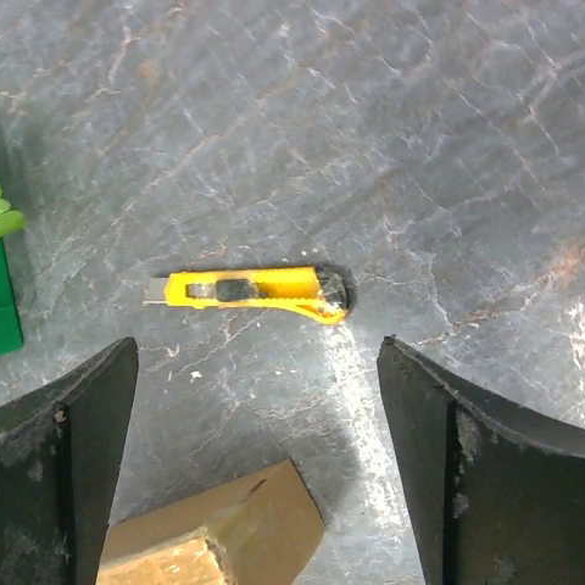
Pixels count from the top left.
Question: Is the yellow utility knife @ x=308, y=291 to the left of the tool center point of the end effector? (Y/N)
Answer: N

Question: Is the straight-line distance from the robot's fingertips to the box @ x=251, y=530 more than 20 cm? (Y/N)
Answer: N

Question: Up or down: where is the yellow utility knife @ x=308, y=291 in the image relative to the box @ x=251, y=530?
Answer: Up

